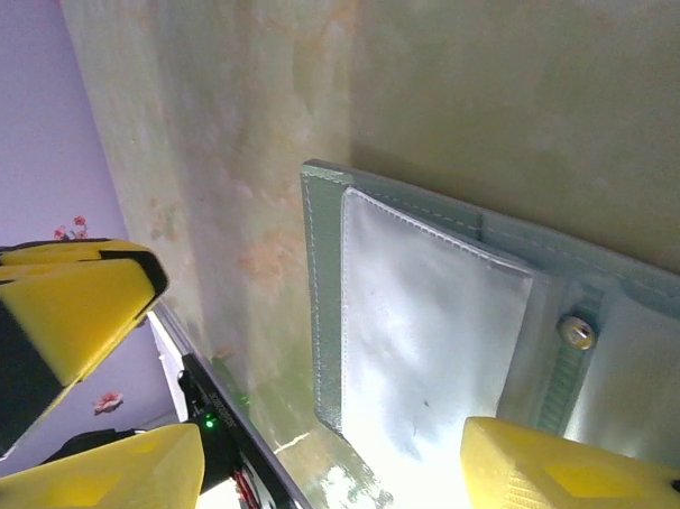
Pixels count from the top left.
how much sideways and how much vertical for the gripper to target the card holder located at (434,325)
(A) 2.3 cm right / 1.9 cm up
(B) 2.3 cm left / 1.9 cm up
Answer: (A) 2.3 cm right / 1.9 cm up
Robot, how far forward along the gripper's axis is the card holder from your fingertips (centimetres)?
Answer: 1.5 cm
In the wrist image, what vertical offset does the small metal snap stud have from the end effector's pointing axis?
(A) 3.0 cm up
(B) 3.0 cm down
Answer: (A) 3.0 cm up
Which direction, left or right, aligns the end effector with the small metal snap stud?
(A) left
(B) right
Answer: (B) right
